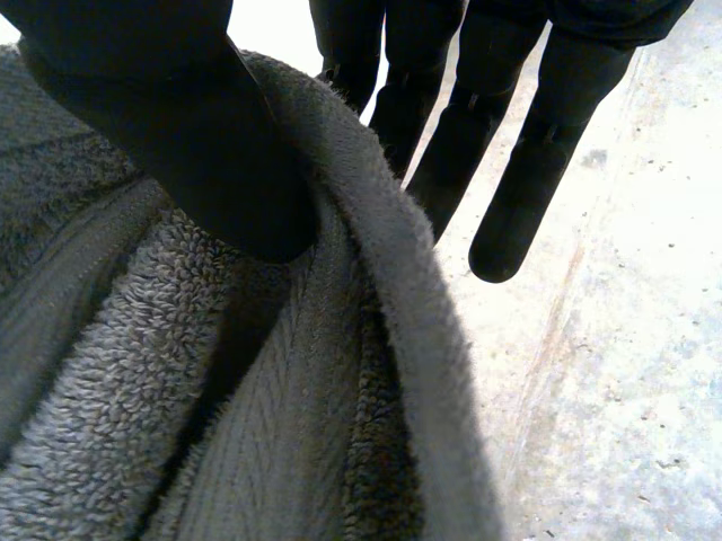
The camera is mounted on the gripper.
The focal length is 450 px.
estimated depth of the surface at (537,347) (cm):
63
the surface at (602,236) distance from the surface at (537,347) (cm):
20
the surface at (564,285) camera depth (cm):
66
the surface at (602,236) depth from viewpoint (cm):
67
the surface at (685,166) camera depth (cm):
66
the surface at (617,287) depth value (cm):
62
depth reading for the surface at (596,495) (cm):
53
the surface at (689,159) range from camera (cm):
66
